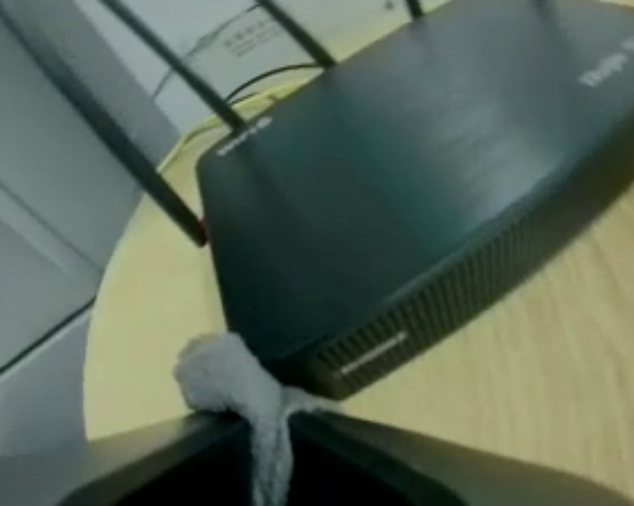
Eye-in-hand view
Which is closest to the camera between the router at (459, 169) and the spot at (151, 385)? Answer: router at (459, 169)
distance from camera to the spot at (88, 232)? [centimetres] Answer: 33.5
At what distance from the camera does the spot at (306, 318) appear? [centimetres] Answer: 9.9
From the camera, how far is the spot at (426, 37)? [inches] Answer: 7.4
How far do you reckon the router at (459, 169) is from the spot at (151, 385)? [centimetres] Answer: 18.4
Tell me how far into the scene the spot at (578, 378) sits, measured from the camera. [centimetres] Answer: 9.7
